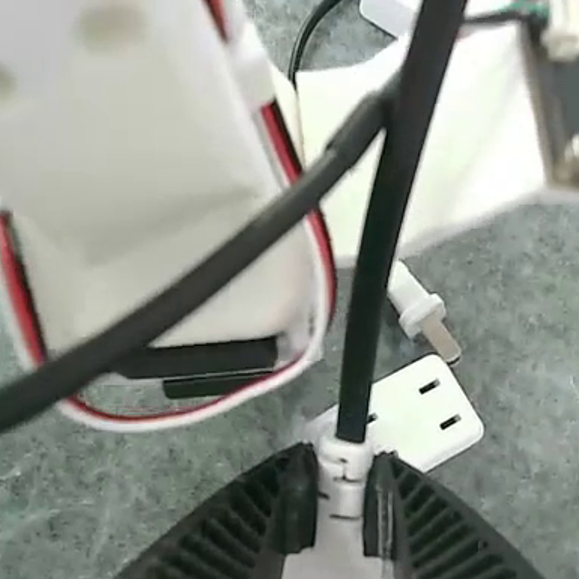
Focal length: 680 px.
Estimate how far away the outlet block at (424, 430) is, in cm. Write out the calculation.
Real size ≈ 3.2 cm
Opposite edges: (392, 373), (442, 462)
Size in the image = √((442 − 392)² + (462 − 373)²) = 102 px
Depth = focal length × real size / size in the image = 680 × 3.2 / 102 = 21.3 cm
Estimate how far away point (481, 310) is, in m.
0.236
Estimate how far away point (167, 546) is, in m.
0.098
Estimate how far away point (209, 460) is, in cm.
21.3
